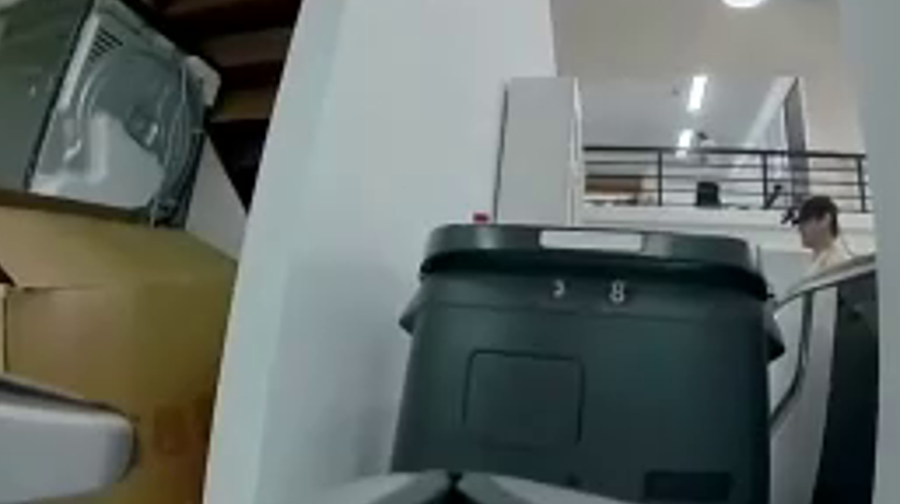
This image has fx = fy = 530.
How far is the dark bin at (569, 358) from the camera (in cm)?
74.0
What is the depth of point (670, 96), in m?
6.010
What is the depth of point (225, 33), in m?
2.185
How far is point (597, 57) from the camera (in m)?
5.891
